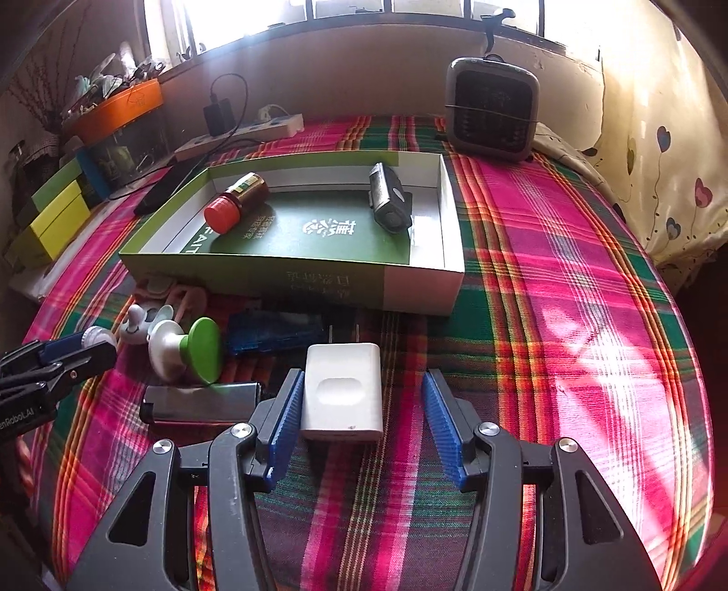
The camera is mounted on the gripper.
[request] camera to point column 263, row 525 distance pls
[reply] 3.4 inches
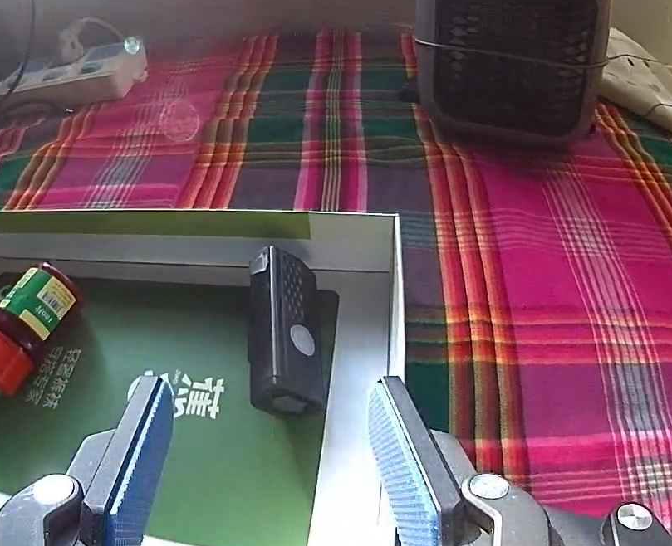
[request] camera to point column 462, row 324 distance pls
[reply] 8.5 inches
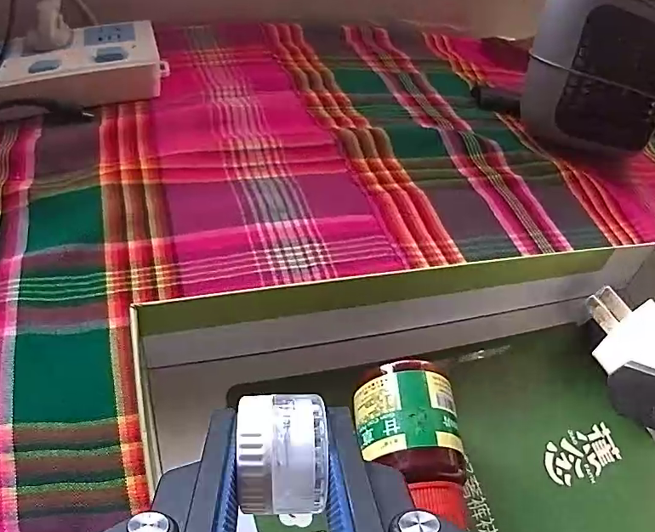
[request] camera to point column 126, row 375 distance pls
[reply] 6.7 inches
